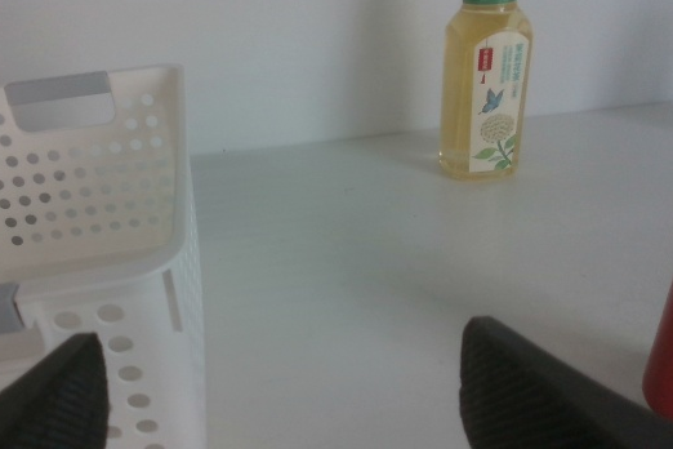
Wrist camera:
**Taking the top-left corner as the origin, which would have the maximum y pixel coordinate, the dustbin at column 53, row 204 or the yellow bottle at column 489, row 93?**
the dustbin

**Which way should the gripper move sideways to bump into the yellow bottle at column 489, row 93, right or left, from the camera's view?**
right

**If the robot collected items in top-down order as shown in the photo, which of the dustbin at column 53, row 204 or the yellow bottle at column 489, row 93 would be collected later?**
the dustbin

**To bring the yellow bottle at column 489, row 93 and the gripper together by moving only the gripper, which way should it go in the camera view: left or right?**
right

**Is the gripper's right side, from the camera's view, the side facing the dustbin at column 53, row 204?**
no

